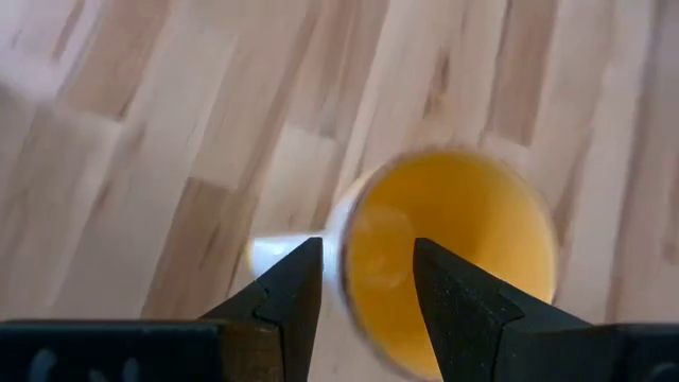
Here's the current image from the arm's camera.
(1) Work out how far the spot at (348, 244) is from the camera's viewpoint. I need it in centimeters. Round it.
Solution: 11cm
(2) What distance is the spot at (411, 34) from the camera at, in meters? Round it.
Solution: 0.24m
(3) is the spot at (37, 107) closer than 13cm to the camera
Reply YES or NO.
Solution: NO
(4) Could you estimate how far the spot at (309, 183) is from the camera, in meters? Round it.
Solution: 0.22m
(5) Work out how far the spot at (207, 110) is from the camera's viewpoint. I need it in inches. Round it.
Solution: 8in
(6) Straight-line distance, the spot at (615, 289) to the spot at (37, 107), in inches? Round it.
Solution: 16in
